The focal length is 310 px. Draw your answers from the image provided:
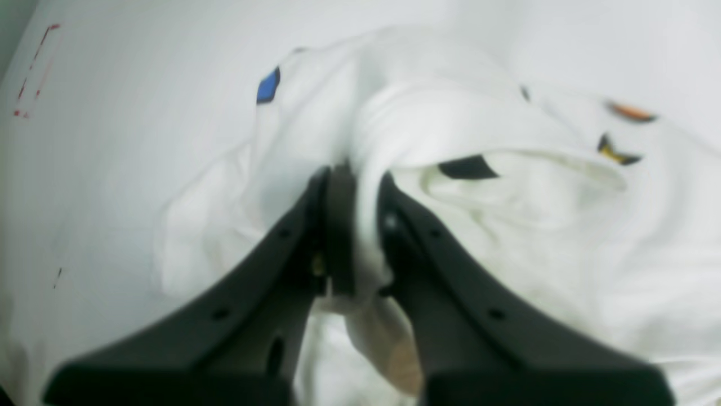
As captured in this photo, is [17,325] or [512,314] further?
[17,325]

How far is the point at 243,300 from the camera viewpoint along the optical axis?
61mm

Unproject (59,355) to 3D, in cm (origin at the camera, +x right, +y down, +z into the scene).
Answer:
(-30.5, 15.4, 30.6)

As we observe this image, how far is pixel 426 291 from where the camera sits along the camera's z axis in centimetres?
7.6

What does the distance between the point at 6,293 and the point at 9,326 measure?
1.65 inches

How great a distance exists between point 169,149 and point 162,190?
0.134 ft

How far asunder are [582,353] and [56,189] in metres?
0.496

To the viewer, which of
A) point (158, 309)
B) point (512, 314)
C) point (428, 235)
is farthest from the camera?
point (158, 309)

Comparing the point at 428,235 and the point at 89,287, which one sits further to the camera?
the point at 89,287

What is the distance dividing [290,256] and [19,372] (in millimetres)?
456

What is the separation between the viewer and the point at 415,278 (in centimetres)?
8.1

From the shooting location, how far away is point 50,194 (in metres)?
0.357

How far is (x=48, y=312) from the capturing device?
32.5cm

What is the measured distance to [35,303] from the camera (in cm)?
33.5

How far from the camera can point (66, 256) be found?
330 millimetres

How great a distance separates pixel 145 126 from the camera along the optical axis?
321 mm

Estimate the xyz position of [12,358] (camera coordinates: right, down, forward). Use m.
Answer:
(-0.383, 0.171, 0.329)

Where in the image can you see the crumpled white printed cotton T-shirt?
[507,186]
